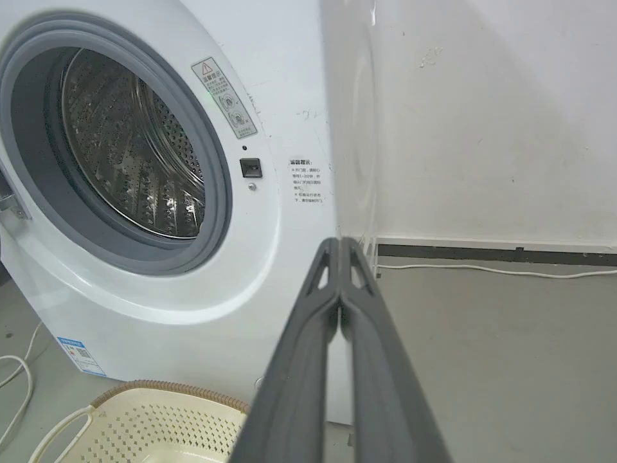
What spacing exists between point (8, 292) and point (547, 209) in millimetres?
1688

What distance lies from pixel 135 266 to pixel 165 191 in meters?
0.27

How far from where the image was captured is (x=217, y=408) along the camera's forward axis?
0.49 meters

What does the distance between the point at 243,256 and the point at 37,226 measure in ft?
1.18

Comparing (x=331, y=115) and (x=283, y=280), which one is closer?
(x=331, y=115)

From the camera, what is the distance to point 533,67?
634 millimetres

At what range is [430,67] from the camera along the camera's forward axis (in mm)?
693

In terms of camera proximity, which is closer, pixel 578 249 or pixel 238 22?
pixel 238 22

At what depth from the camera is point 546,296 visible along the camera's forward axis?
736 millimetres

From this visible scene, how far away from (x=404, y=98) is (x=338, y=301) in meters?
0.77

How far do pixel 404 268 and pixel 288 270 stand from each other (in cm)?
60.9

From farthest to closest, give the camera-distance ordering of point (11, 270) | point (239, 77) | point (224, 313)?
point (11, 270)
point (224, 313)
point (239, 77)

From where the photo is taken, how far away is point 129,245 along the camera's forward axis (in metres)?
0.53

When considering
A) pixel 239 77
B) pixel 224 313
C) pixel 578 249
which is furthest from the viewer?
pixel 578 249

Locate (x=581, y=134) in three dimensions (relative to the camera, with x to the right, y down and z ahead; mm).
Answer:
(627, -225, 666)

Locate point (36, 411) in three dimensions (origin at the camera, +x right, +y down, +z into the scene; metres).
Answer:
(-0.577, 0.383, 0.684)

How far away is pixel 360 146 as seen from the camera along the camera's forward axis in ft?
1.56

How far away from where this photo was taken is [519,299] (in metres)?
0.74

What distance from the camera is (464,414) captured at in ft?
1.80

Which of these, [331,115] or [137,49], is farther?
[137,49]

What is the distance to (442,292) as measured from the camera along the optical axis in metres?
0.81

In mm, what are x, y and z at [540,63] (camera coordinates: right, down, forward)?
(498, -361, 627)

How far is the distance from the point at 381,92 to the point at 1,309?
4.312ft
